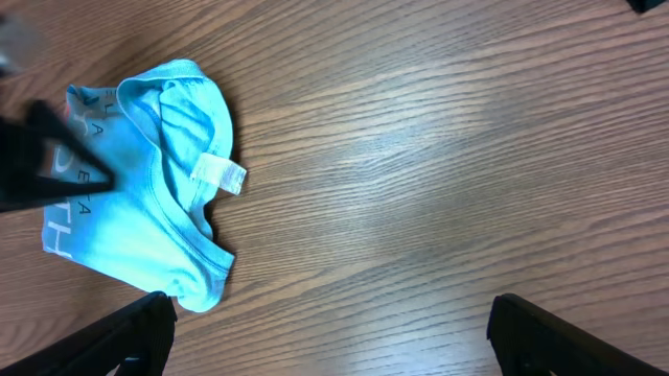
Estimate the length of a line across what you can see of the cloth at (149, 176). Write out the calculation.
True size: about 21.1 cm
Edge pixels: (129, 283), (171, 61)
Size in pixels = sqrt((171 - 129)^2 + (283 - 61)^2) = 226 px
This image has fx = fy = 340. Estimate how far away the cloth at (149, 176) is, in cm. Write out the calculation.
Depth = focal length * true size / size in pixels = 340 * 21.1 / 226 = 31.7 cm
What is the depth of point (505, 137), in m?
0.286
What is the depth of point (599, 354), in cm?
6.0
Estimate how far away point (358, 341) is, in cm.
31.8
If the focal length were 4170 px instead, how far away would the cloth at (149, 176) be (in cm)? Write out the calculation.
Depth = focal length * true size / size in pixels = 4170 * 21.1 / 226 = 389.3 cm
